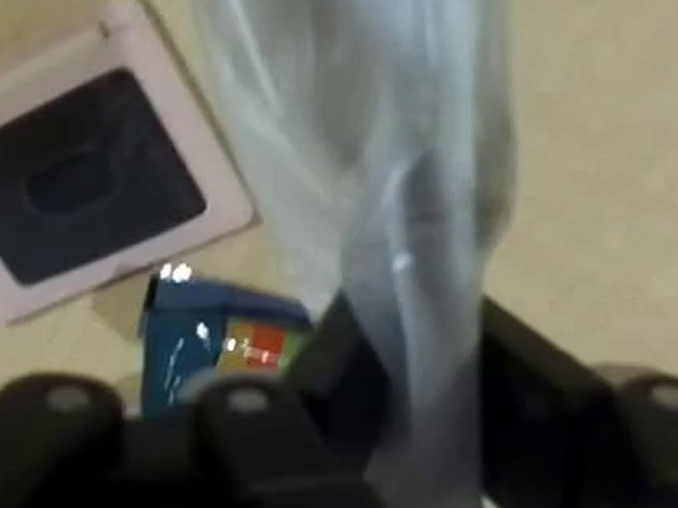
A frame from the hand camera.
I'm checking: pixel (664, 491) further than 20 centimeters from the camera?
no

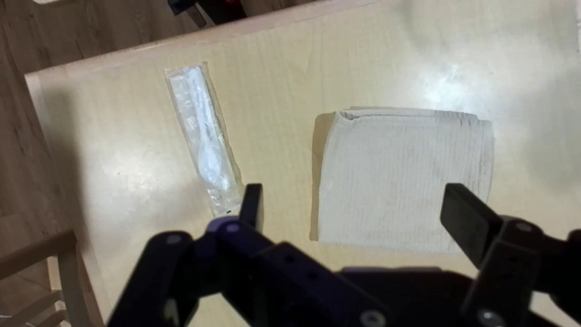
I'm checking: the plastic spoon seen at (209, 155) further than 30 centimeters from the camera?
yes

